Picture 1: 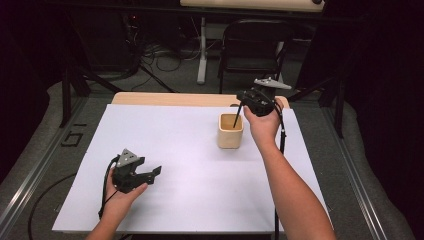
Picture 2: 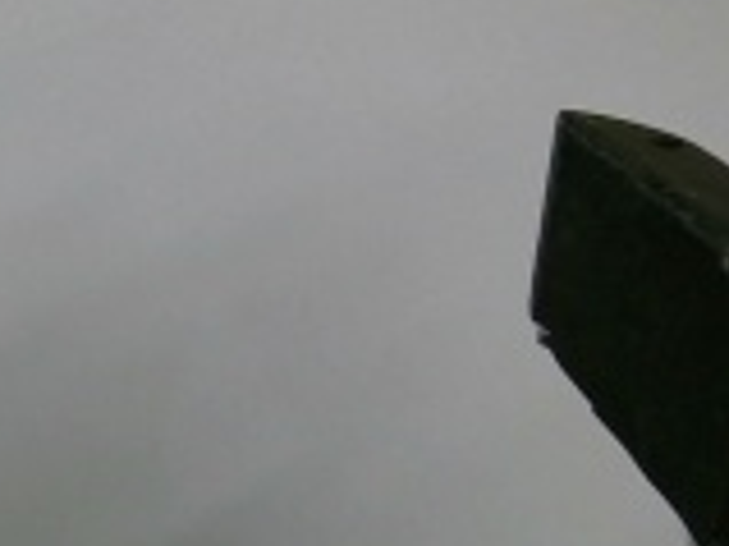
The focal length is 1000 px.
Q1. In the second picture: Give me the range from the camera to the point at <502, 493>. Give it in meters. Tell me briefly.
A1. 0.168 metres, roughly.

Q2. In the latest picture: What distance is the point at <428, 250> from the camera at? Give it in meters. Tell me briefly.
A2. Looks like 0.188 metres.

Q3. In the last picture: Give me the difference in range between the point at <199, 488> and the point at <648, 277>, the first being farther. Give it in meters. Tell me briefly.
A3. Looks like 0.059 metres.

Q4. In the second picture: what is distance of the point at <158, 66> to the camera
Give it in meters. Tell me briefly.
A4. Depth: 0.194 metres.

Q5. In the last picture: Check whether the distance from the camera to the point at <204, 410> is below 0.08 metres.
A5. No

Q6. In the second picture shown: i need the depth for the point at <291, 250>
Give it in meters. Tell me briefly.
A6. 0.180 metres.

